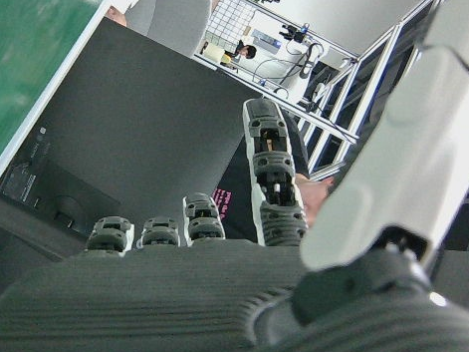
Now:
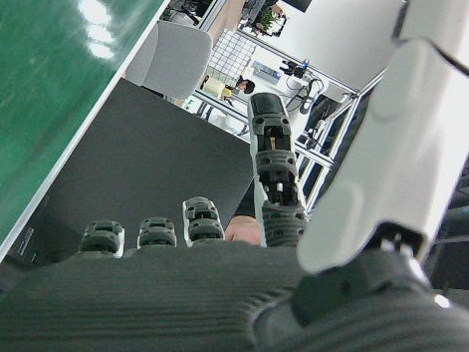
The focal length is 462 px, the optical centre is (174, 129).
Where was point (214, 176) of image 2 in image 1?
[211, 118]
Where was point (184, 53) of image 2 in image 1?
[183, 16]
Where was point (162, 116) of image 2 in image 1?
[159, 61]
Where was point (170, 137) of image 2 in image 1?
[167, 81]
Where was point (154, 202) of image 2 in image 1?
[152, 146]
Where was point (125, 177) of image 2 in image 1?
[124, 123]
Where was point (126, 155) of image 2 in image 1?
[124, 100]
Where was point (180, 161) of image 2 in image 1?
[177, 105]
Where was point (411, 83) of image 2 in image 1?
moved
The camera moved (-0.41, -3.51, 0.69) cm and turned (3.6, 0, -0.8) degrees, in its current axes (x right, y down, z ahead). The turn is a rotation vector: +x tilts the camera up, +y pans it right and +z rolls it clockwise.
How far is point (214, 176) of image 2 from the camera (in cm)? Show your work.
Match in image 1: (211, 118)
Lens distortion: small
Corrected for the turn = (211, 118) rotated by (-3.6, 0, 0.8) degrees = (211, 148)
Shift in y = 148 - 176 = -28 px
Pixels from centre = 148 - 129 = 19 px
Depth = (focal length × move down - pixels from centre × move ahead) / shift = (462 × (-3.51) - 19 × 0.69) / (-28) = (-1621.62 - 13.11) / (-28) = -1634.73 / (-28) = 58.4 cm
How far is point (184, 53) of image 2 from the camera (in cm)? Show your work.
Match in image 1: (183, 16)
Lens distortion: small
Corrected for the turn = (183, 16) rotated by (-3.6, 0, 0.8) degrees = (184, 46)
Shift in y = 46 - 53 = -7 px, too small to triangulate
Depth by eye ≈ 226.6 cm
